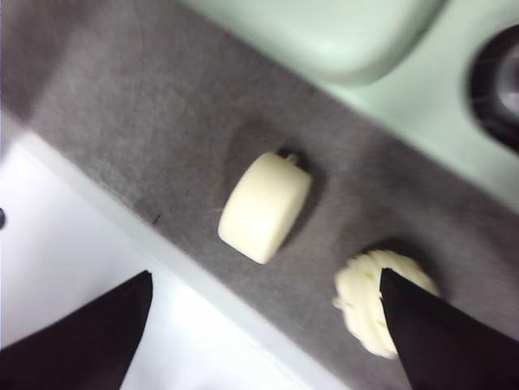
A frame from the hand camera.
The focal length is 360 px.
Query: TCP to the ridged bun near column 369, row 301, side/vertical/depth components in cm? Return JSON. Positive means right and up and forward.
Result: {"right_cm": 5.5, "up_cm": -5.3, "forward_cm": 5.9}
Query: Hey, is the plain bun near column 264, row 206 within 3cm of your fingertips right now? Return JSON.
Result: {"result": false}
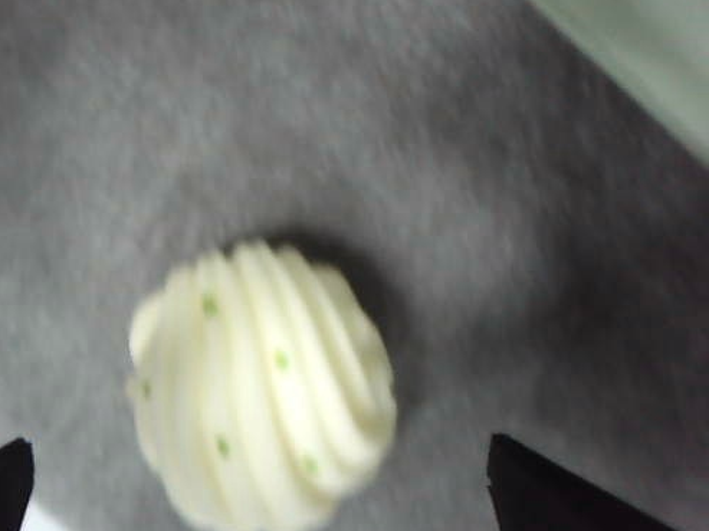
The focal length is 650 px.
Query: TCP to the round ridged bun near column 263, row 393, side/vertical/depth components in cm? Return JSON. Use signs: + is right and up and forward.
Result: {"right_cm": 0.0, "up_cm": 1.4, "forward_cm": 0.0}
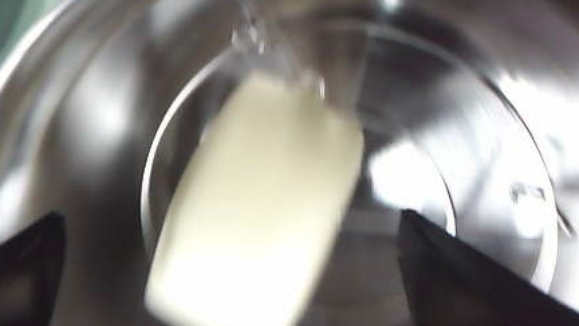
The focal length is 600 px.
Query: TCP to the smooth bun near column 259, row 211, side/vertical/depth components in cm? Return JSON. Use signs: + is right and up and forward.
Result: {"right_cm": 0.5, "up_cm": 0.6, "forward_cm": -0.1}
